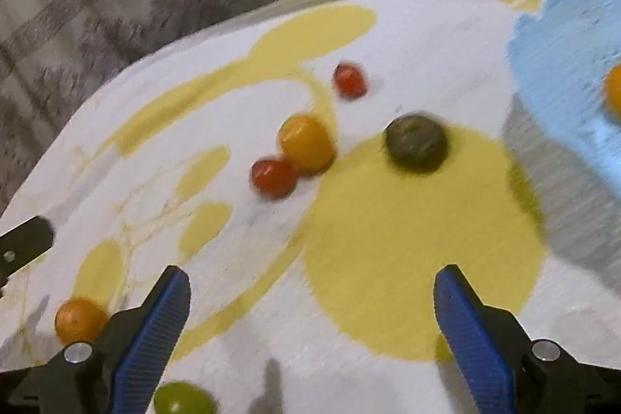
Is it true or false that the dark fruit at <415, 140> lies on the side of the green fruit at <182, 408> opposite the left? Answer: true
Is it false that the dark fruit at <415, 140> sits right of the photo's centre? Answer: no
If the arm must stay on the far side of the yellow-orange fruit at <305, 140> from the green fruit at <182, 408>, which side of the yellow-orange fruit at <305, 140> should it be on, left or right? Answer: right
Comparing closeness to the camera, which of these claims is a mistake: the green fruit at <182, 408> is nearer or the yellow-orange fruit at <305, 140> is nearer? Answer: the yellow-orange fruit is nearer
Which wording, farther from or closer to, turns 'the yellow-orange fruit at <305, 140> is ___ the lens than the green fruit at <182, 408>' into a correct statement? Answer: farther from
